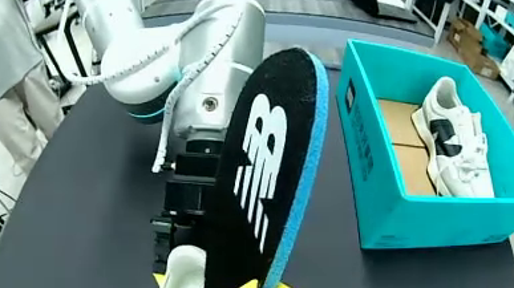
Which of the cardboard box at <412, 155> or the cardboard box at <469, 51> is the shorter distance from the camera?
the cardboard box at <412, 155>
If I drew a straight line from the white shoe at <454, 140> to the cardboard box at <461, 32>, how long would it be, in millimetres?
around 3333 mm
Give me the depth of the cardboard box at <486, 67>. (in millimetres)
around 2252 mm
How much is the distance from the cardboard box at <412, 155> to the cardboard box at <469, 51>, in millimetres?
around 3140 mm
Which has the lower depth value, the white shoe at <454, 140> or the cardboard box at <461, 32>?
the white shoe
